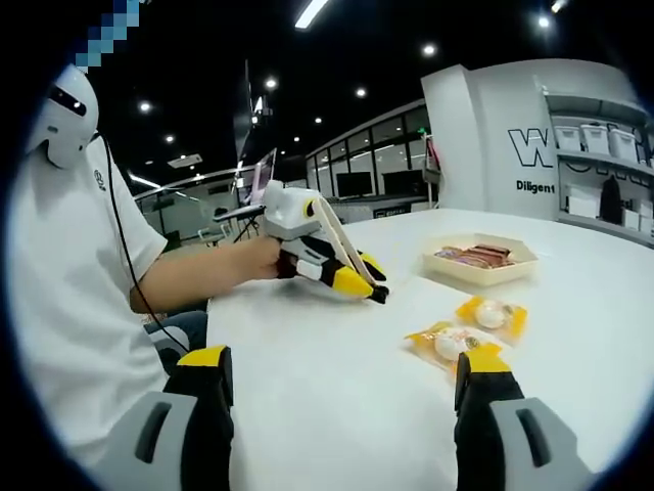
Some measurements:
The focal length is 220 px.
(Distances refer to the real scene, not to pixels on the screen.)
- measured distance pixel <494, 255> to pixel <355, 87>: 3.74 metres
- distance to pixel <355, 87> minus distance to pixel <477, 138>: 1.00 metres
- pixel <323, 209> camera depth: 0.27 metres
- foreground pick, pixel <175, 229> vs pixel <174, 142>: pixel <174, 142>
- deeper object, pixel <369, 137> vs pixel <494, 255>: pixel <369, 137>
